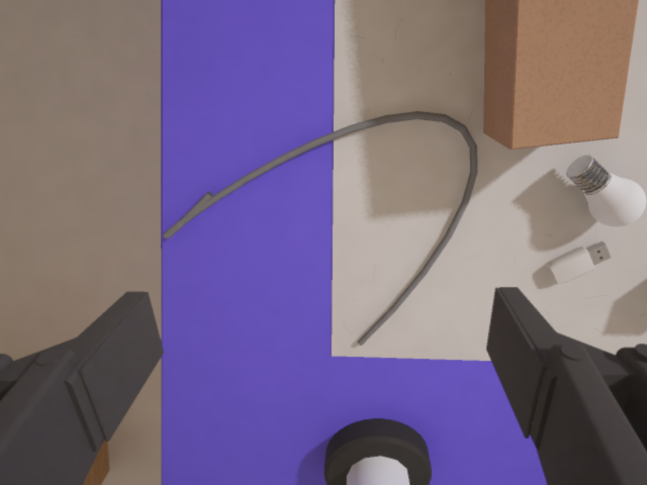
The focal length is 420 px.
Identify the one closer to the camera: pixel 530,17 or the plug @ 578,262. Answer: pixel 530,17
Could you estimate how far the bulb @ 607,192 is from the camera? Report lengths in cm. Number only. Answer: 22.8
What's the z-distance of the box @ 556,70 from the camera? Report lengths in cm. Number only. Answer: 18.3
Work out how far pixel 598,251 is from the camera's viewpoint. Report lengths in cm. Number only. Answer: 26.2
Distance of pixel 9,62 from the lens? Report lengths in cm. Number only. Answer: 91.6
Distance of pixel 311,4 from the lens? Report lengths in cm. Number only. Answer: 22.5
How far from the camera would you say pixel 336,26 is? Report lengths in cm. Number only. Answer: 22.8
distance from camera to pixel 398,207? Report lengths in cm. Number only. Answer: 26.7
